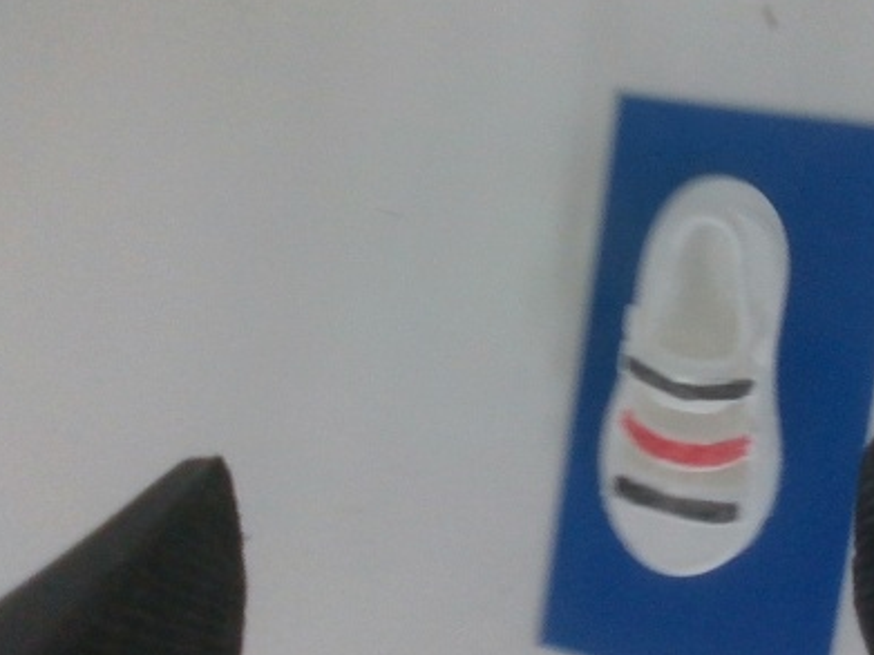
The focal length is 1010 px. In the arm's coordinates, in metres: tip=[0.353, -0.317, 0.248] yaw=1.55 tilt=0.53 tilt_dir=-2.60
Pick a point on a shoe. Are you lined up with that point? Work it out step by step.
Shoe: pixel (696, 383)
Where the gripper would land: (748, 394)
Gap right in the image ≈ -0.015 m
Gap up in the image ≈ 0.005 m
Image right, in the arm's axes = (cos(yaw), sin(yaw)) = (cos(1.55), sin(1.55)) = (0.021, 1.000)
Image up, in the arm's axes = (-sin(yaw), cos(yaw)) = (-1.000, 0.021)
Move = gap right × image right + gap up × image up = -0.015 × (0.021, 1.000) + 0.005 × (-1.000, 0.021) = (-0.005, -0.015) m
Goal = tip + move = (0.353, -0.317) + (-0.005, -0.015) = (0.348, -0.332) m
Distance to move = √((-0.005)² + (-0.015)²) = 0.016 m
Lined up (within 0.02 m)? 0.016 < 0.02, so yes
